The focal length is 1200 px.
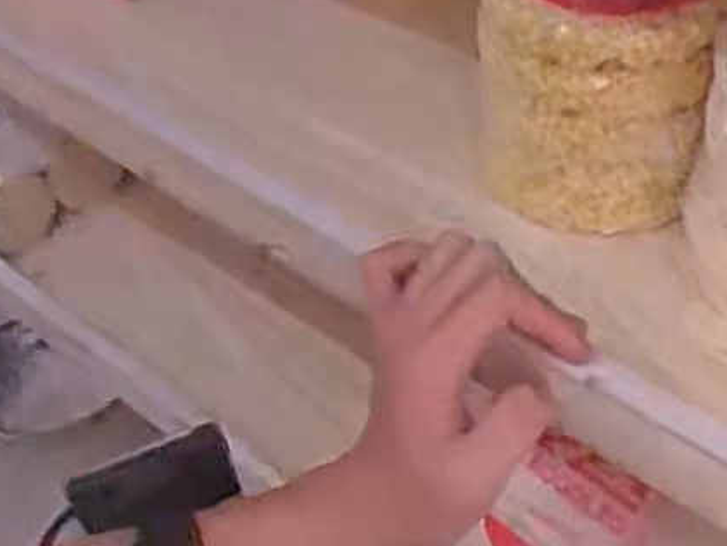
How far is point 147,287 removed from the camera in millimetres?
892

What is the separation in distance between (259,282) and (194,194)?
0.985 ft

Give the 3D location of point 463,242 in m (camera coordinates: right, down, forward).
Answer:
(0.040, -0.012, 0.482)

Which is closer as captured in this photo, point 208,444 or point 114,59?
point 208,444

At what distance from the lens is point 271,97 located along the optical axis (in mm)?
645

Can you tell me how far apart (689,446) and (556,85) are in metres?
0.156

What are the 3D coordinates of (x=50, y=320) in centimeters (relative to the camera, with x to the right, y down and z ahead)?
(-22.5, 3.5, 90.1)

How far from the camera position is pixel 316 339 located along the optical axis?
884mm

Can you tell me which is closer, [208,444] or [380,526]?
[380,526]

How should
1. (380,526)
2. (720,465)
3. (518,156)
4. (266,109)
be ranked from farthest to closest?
1. (266,109)
2. (518,156)
3. (380,526)
4. (720,465)

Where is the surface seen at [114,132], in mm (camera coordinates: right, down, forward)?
(-124, -71, 627)

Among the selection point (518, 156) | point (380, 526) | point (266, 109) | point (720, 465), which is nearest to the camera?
point (720, 465)

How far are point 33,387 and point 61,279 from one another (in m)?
0.108

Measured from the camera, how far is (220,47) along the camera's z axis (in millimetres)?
672

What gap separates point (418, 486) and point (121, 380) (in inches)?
19.36

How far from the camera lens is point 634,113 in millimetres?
483

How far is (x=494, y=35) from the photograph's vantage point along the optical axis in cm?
49.4

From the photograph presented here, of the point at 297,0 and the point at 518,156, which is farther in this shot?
the point at 297,0

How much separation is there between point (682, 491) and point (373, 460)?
0.392ft

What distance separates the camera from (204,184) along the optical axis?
59.1 centimetres

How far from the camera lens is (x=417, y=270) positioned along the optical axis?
1.613ft

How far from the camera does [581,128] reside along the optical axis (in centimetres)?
49.3

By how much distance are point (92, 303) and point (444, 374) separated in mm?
494
